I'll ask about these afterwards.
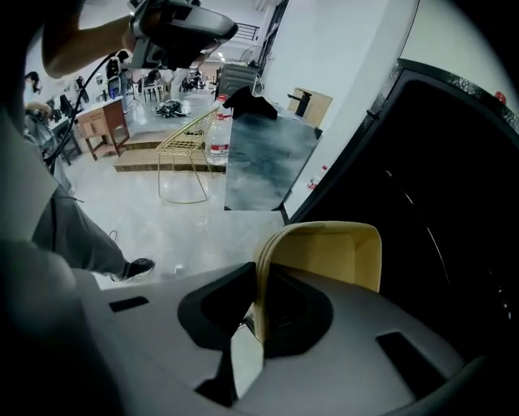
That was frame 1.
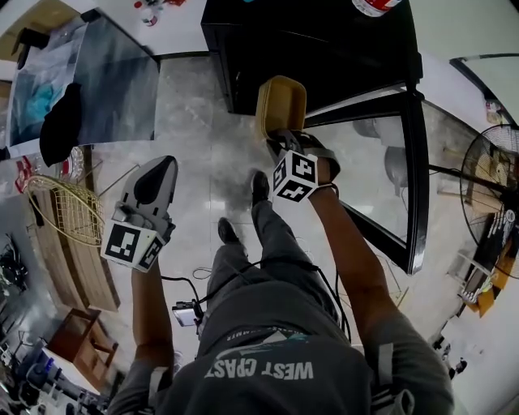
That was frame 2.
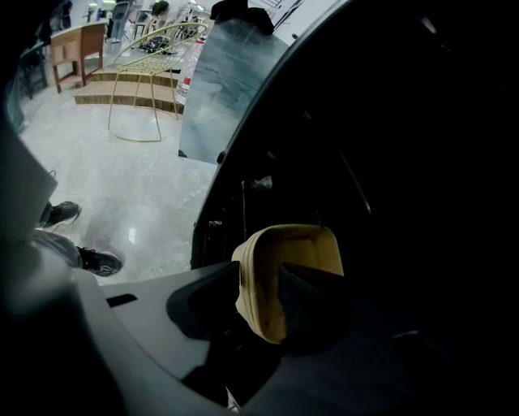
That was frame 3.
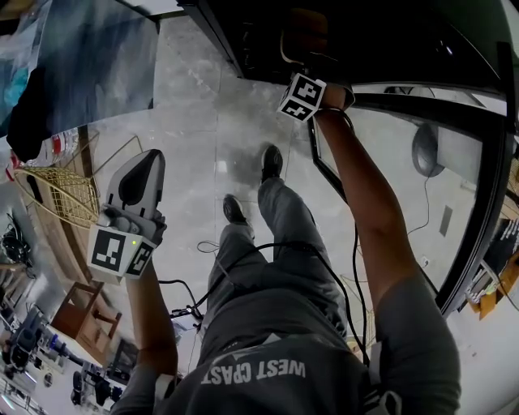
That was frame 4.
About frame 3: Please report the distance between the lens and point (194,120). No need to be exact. 52 cm
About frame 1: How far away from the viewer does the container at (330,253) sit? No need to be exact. 15 cm
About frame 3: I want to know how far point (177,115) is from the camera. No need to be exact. 82 cm
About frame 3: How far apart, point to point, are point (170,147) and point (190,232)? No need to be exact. 61 cm
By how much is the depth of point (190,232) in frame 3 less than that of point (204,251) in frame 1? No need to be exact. 21 cm
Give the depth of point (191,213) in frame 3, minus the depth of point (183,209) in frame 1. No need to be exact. -30 cm
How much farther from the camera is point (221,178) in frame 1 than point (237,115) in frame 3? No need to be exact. 75 cm
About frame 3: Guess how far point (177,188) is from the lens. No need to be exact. 64 cm
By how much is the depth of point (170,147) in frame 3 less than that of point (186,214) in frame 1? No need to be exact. 24 cm
